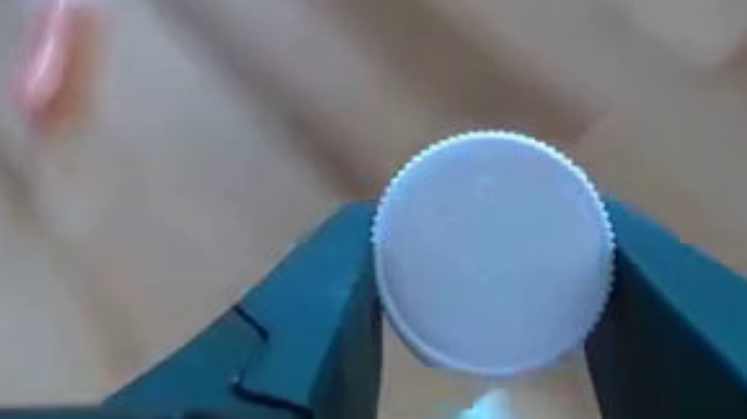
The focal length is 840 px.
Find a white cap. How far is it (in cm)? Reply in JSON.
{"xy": [489, 221], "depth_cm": 9.0}
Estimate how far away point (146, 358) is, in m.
0.305
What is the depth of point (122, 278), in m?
0.324
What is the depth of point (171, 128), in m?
0.355
